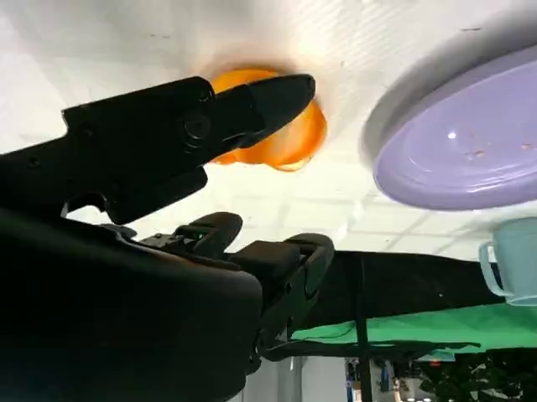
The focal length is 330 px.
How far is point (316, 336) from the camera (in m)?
0.81
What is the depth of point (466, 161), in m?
0.28
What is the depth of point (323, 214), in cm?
40.1
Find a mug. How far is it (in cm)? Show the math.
Position in the image: (513, 243)
Edges: (508, 221), (508, 302)
Apparent size = 302 − 221 = 81 px
Physical size ≈ 10.1 cm
Distance = focal length × physical size ÷ apparent size = 330 × 10.1 ÷ 81 = 41.1 cm
